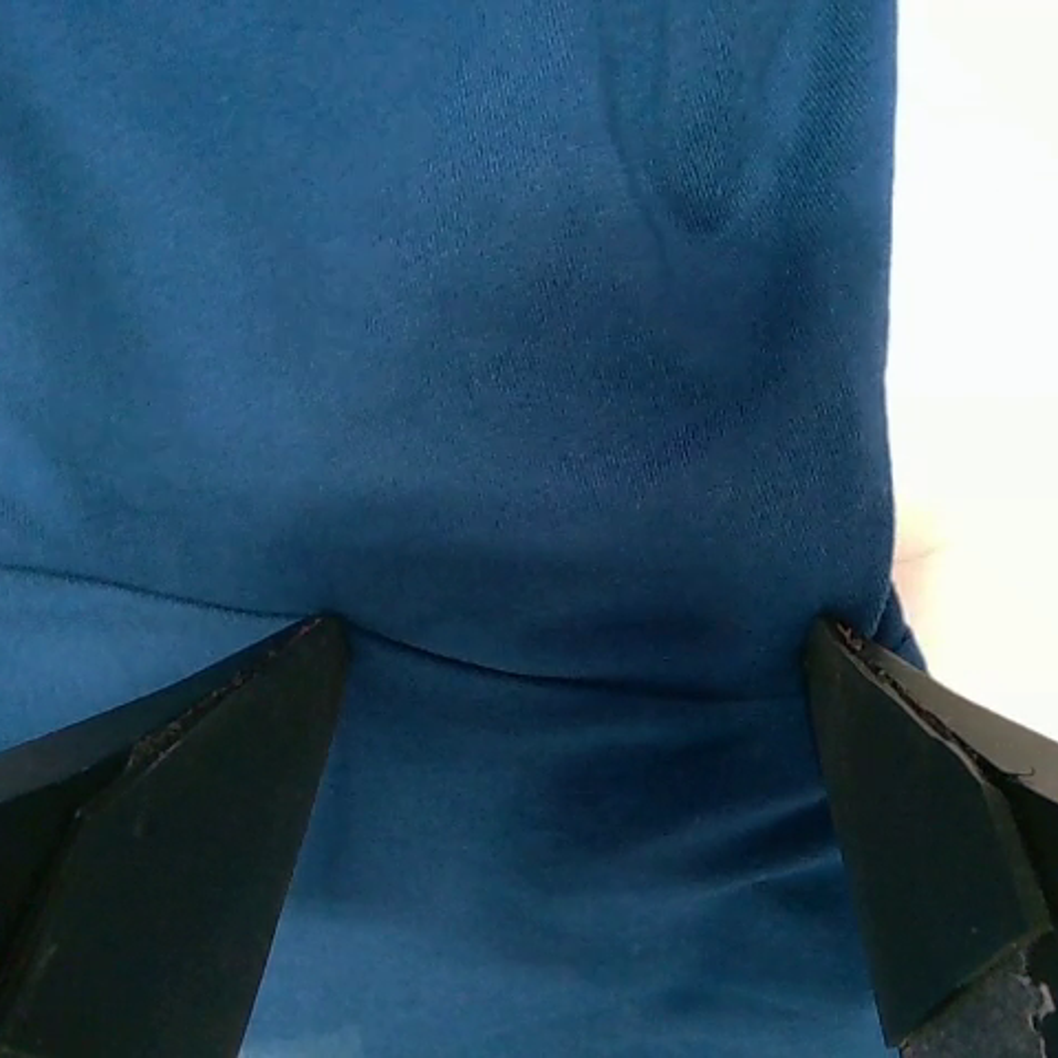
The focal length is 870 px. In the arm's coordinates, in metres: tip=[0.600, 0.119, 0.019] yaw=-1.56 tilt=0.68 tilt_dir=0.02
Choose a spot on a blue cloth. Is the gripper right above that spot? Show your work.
Blue cloth: pixel (450, 325)
Going straight down, the gripper lands at: (574, 638)
Offset right in the image: about -0.017 m
Offset up in the image: about 0.052 m
Image right, in the arm's axes = (cos(yaw), sin(yaw)) = (cos(-1.56), sin(-1.56)) = (0.011, -1.000)
Image up, in the arm's axes = (-sin(yaw), cos(yaw)) = (1.000, 0.011)
Move = offset right * image right + offset up * image up = -0.017 * (0.011, -1.000) + 0.052 * (1.000, 0.011) = (0.052, 0.018) m
Goal = tip + move = (0.600, 0.119) + (0.052, 0.018) = (0.652, 0.137) m
Length of the move = sqrt(0.052^2 + 0.018^2) = 0.055 m
Lined up (within 0.02 m)? 0.055 >= 0.02, so no
